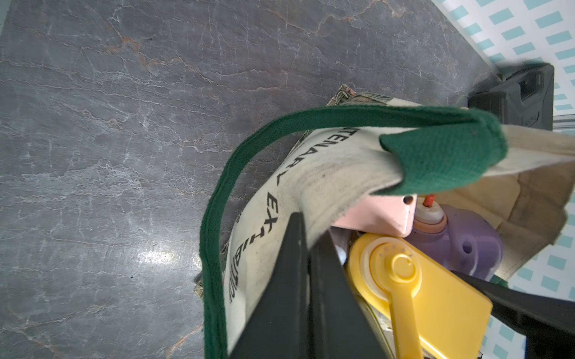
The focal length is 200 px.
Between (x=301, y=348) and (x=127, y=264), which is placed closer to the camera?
(x=301, y=348)

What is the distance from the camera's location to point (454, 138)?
7.6 cm

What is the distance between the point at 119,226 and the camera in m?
0.237

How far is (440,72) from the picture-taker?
43.0cm

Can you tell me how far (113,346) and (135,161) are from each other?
0.214 metres

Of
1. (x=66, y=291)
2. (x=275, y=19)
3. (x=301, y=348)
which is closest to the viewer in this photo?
(x=301, y=348)

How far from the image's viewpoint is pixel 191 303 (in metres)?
0.281

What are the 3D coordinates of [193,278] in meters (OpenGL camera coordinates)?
(-0.131, -0.132, -0.278)

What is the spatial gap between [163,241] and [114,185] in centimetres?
8.4

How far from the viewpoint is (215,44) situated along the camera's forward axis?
0.271 metres

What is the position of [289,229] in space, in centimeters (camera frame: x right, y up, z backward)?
(0.1, -2.0, -8.2)

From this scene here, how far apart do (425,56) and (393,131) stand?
1.361ft

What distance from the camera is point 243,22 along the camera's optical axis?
0.925ft

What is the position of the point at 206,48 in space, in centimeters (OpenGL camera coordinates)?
(-10.8, 15.9, -26.7)

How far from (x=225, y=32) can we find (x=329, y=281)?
12.51 inches

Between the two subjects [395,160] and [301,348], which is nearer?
[301,348]

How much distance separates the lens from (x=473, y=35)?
44.7 centimetres

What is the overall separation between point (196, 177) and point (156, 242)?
90mm

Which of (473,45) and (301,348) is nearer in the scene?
(301,348)

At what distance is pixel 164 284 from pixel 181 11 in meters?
0.329

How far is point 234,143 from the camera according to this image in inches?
11.13

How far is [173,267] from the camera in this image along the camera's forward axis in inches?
10.44

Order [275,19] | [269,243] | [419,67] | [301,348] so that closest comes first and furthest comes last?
[301,348] < [269,243] < [275,19] < [419,67]
